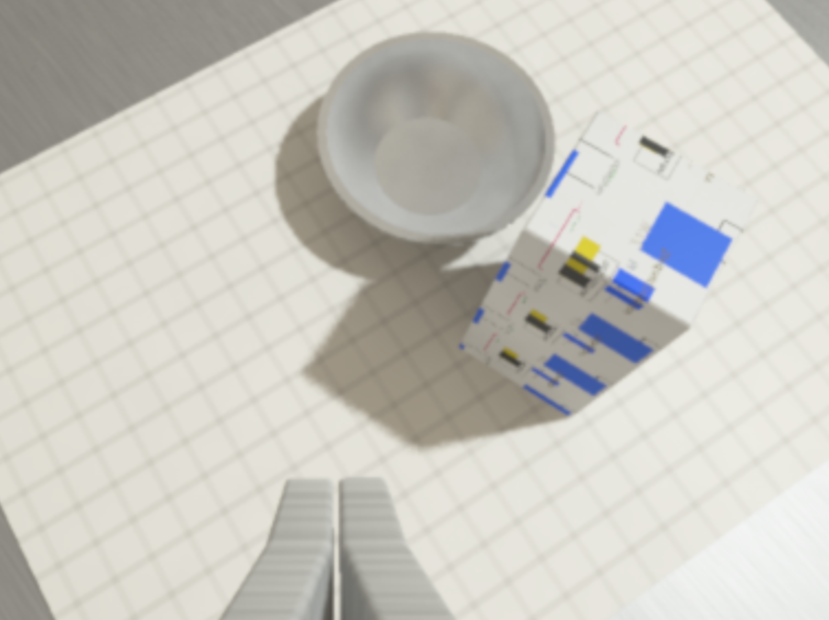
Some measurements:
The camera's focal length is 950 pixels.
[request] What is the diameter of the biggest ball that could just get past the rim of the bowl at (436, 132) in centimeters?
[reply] about 9.4 centimetres
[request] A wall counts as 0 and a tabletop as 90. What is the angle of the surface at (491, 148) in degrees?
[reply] about 48 deg
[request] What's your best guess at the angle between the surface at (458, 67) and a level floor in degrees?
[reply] about 61 deg
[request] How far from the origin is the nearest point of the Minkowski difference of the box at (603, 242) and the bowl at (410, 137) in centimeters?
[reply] about 0.6 centimetres
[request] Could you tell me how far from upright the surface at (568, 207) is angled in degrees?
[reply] about 90 deg
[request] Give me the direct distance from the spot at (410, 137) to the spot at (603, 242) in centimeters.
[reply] about 17.4 centimetres
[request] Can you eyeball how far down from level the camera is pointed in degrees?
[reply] about 72 deg
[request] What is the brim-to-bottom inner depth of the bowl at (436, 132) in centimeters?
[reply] about 3.3 centimetres
